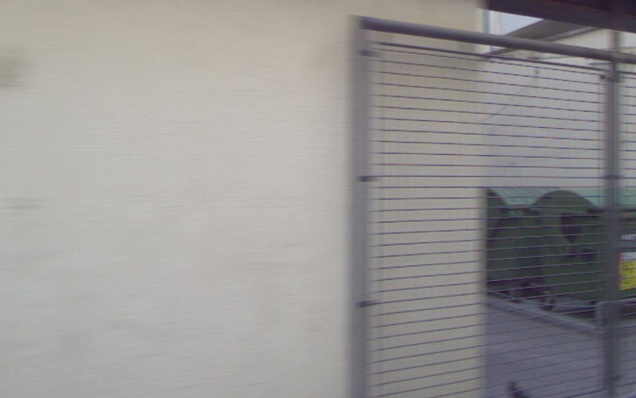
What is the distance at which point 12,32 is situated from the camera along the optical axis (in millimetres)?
1920

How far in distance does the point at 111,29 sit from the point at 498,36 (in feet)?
5.36

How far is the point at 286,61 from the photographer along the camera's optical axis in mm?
2374

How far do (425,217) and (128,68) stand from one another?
1368 millimetres

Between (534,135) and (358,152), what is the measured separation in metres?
7.75

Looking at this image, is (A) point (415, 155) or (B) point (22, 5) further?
(A) point (415, 155)

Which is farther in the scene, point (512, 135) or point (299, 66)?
point (512, 135)

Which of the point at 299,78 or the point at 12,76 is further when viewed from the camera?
the point at 299,78

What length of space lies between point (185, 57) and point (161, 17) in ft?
0.52

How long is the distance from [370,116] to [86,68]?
113 cm

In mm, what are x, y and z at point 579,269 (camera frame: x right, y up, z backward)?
(2990, -762, -7210)

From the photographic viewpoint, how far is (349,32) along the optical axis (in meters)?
2.41

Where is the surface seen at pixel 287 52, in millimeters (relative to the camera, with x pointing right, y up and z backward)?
(-121, 547, -2363)

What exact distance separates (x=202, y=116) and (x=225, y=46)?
26cm

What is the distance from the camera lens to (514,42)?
2.75 metres

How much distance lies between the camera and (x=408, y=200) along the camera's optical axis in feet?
8.60

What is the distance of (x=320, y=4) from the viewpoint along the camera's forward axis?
2413mm

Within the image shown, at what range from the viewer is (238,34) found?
228 centimetres

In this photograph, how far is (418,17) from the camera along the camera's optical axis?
8.58 ft

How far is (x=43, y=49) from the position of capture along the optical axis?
1.98 meters

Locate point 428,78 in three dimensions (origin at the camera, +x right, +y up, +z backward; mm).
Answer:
(473, 501, -2636)

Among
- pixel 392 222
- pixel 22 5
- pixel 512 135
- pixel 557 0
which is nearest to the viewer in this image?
pixel 22 5

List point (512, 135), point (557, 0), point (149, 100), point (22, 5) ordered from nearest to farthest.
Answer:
point (22, 5) < point (149, 100) < point (557, 0) < point (512, 135)
